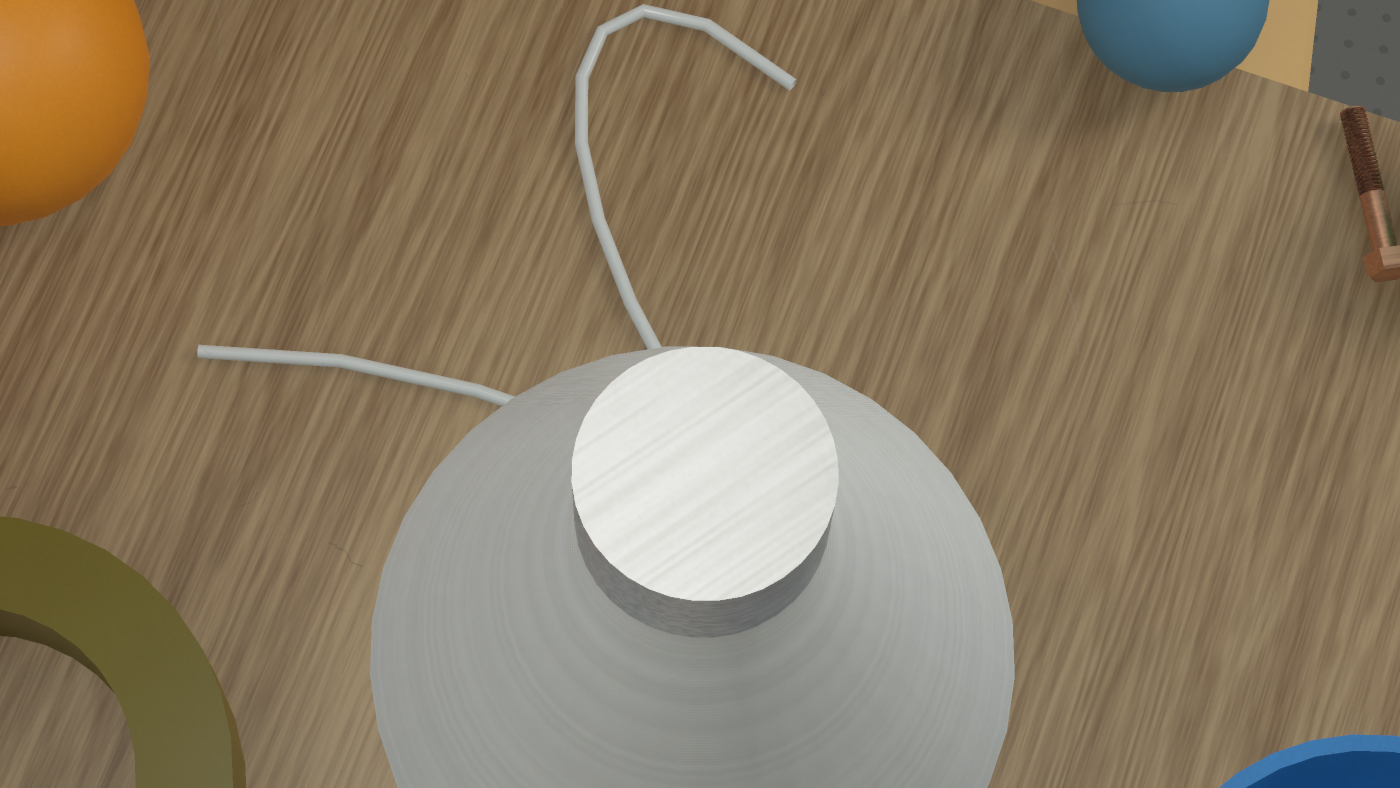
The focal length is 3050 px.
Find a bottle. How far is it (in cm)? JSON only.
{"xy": [692, 592], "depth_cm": 33.7}
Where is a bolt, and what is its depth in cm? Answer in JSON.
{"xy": [1371, 197], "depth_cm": 68.6}
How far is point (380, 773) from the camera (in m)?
0.645
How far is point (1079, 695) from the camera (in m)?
0.654
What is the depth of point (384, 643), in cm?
41.1
